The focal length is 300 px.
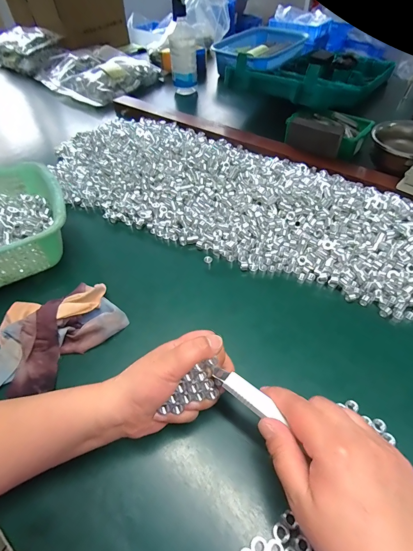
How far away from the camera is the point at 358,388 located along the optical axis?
311 millimetres

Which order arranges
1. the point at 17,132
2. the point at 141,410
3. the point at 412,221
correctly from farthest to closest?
1. the point at 17,132
2. the point at 412,221
3. the point at 141,410

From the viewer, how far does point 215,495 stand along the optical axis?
0.256 meters

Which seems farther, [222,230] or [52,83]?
[52,83]

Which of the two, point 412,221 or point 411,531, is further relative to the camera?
point 412,221

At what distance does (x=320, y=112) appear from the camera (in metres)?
0.634

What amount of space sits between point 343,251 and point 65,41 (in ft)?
3.835

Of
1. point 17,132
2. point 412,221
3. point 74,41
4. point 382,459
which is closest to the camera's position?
point 382,459

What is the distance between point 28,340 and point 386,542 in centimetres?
33.9

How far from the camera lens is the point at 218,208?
0.475 meters

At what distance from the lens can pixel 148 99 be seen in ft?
2.942

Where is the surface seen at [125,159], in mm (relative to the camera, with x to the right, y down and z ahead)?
(-144, -204, 535)

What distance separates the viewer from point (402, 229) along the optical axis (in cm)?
39.5

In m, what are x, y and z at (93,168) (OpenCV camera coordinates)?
(-0.208, -0.197, 0.559)

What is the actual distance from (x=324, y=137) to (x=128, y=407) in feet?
1.805

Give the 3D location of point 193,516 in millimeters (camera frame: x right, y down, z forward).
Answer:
(-10, 196, 247)

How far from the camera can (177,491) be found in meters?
0.258

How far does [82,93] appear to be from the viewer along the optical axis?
0.843m

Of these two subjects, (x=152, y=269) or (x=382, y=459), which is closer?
(x=382, y=459)

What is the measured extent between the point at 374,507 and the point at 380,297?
0.850ft

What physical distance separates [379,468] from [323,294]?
0.240 m

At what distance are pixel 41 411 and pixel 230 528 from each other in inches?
6.98

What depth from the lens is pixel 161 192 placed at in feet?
1.619
